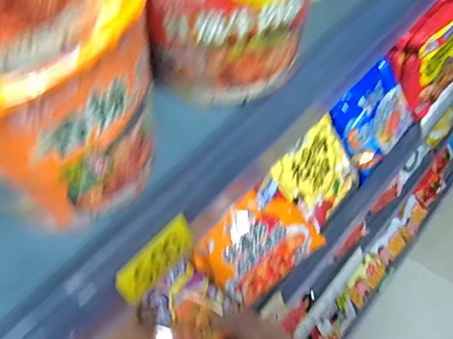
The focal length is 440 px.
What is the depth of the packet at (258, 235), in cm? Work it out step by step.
Edge pixels: (215, 285), (298, 207)
True size ≈ 14.2 cm
Apparent size = √((298 - 215)² + (285 - 207)²) = 114 px
Depth = focal length · true size / apparent size = 440 · 14.2 / 114 = 54.8 cm
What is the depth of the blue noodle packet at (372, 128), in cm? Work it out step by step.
Edge pixels: (386, 58), (361, 183)
True size ≈ 19.2 cm
Apparent size = √((386 - 361)² + (183 - 58)²) = 127 px
Depth = focal length · true size / apparent size = 440 · 19.2 / 127 = 66.5 cm
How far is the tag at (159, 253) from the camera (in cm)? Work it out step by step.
Edge pixels: (188, 225), (120, 294)
True size ≈ 5.5 cm
Apparent size = √((188 - 120)² + (294 - 225)²) = 97 px
Depth = focal length · true size / apparent size = 440 · 5.5 / 97 = 24.9 cm
